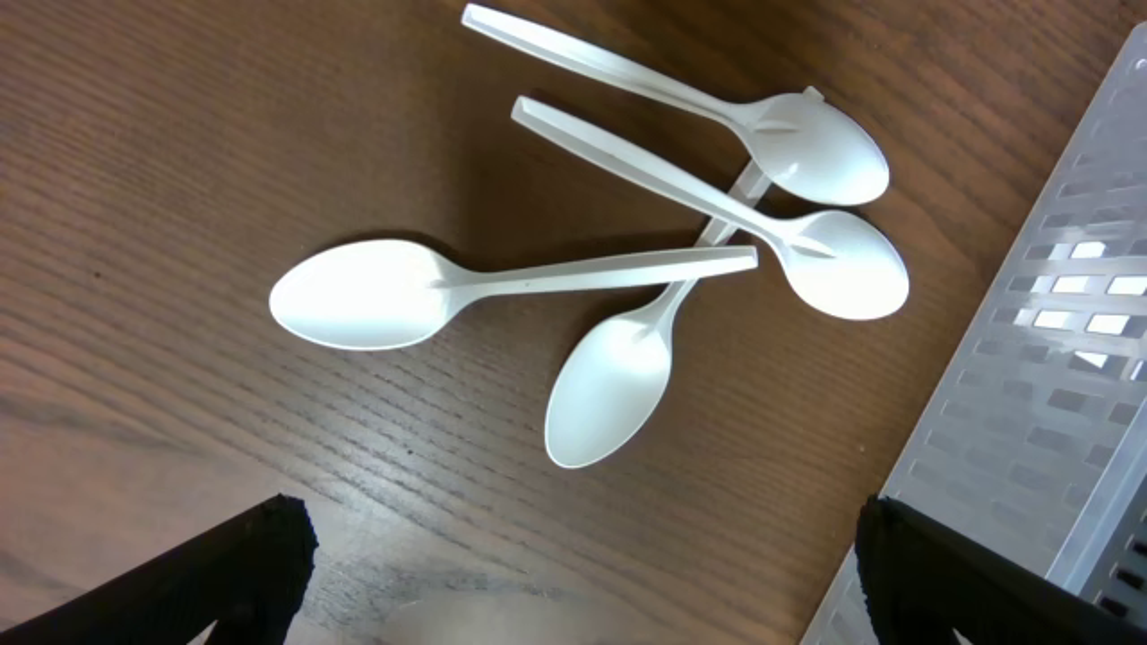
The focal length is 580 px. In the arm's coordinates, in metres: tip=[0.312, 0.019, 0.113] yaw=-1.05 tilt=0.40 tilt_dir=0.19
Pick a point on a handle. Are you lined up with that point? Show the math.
Handle: pixel (655, 267)
Where the gripper would land: (529, 387)
Gap right in the image ≈ 0.043 m
Gap up in the image ≈ 0.045 m
Image right, in the arm's axes = (cos(yaw), sin(yaw)) = (cos(-1.05), sin(-1.05)) = (0.498, -0.867)
Image up, in the arm's axes = (-sin(yaw), cos(yaw)) = (0.867, 0.498)
Move = gap right × image right + gap up × image up = 0.043 × (0.498, -0.867) + 0.045 × (0.867, 0.498) = (0.060, -0.015) m
New position = tip + move = (0.312, 0.019) + (0.060, -0.015) = (0.372, 0.004) m
Length of the move = √(0.060² + (-0.015)²) = 0.062 m
Lined up (within 0.02 m)? 0.062 ≥ 0.02, so no
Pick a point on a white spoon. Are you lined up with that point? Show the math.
White spoon: pixel (368, 296)
Where the gripper would land: (529, 387)
Gap right in the image ≈ -0.056 m
Gap up in the image ≈ 0.035 m
Image right, in the arm's axes = (cos(yaw), sin(yaw)) = (cos(-1.05), sin(-1.05)) = (0.498, -0.867)
Image up, in the arm's axes = (-sin(yaw), cos(yaw)) = (0.867, 0.498)
Move = gap right × image right + gap up × image up = -0.056 × (0.498, -0.867) + 0.035 × (0.867, 0.498) = (0.002, 0.066) m
New position = tip + move = (0.312, 0.019) + (0.002, 0.066) = (0.314, 0.085) m
Length of the move = √(0.002² + 0.066²) = 0.066 m
Lined up (within 0.02 m)? 0.066 ≥ 0.02, so no
